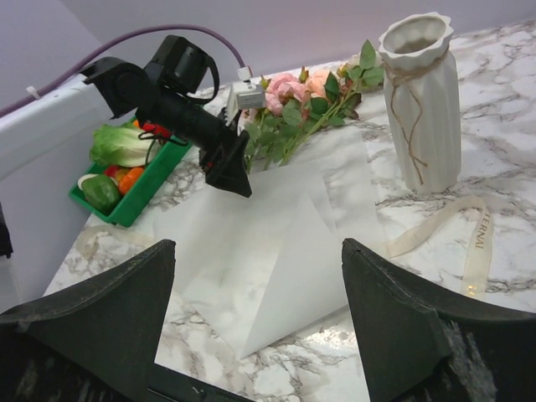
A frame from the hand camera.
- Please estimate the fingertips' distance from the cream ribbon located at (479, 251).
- Around 385 mm to the cream ribbon located at (479, 251).
